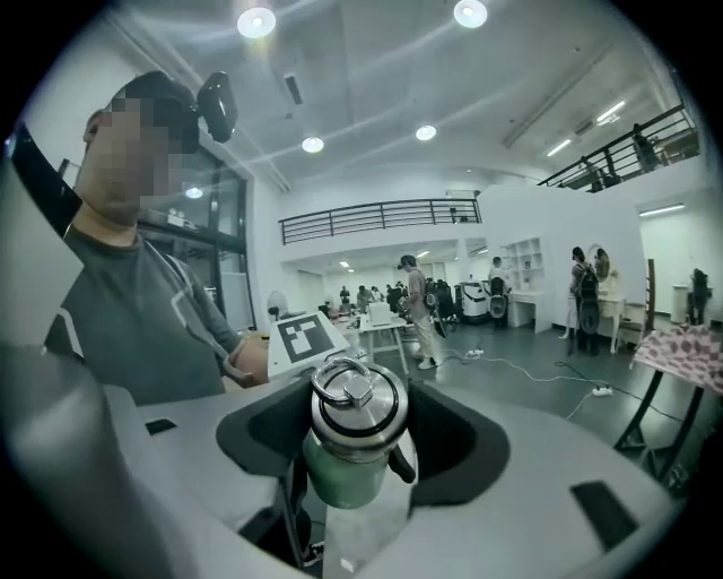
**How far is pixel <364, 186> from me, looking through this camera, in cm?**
492.6 centimetres

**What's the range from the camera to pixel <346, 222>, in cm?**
499.3 centimetres

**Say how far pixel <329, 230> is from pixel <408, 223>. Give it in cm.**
245.7 centimetres

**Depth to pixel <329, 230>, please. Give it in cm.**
500.4 centimetres

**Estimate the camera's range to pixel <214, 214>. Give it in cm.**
327.1 centimetres

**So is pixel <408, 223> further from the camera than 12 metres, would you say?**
no

